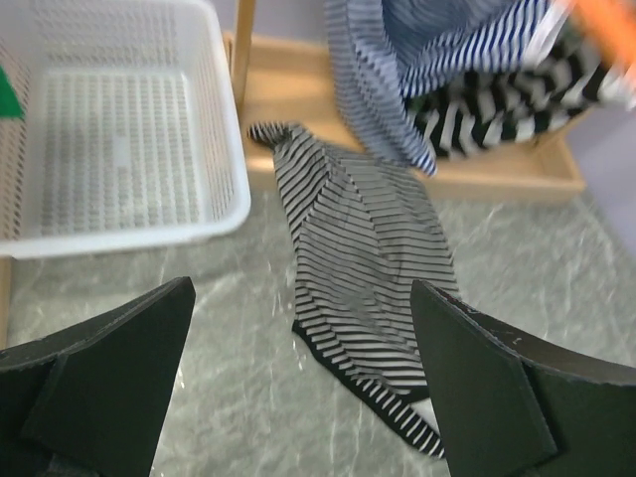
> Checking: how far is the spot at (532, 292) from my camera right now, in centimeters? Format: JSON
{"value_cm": 56.2}
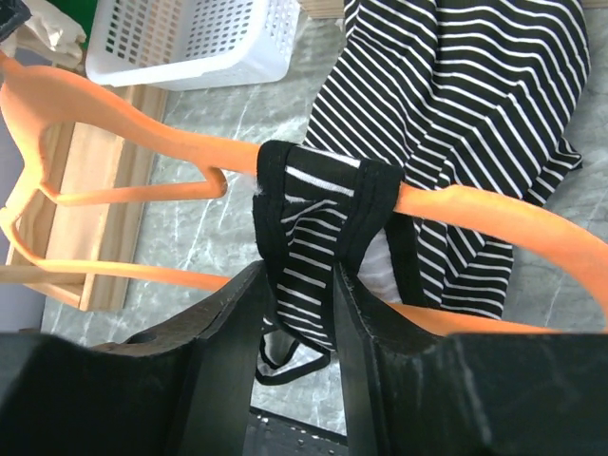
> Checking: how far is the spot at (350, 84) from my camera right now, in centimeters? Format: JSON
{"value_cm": 34.1}
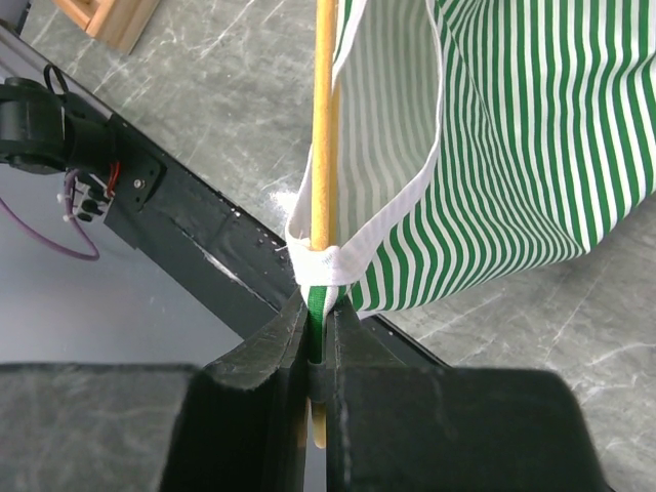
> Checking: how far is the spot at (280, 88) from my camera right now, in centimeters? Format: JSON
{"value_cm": 44.4}
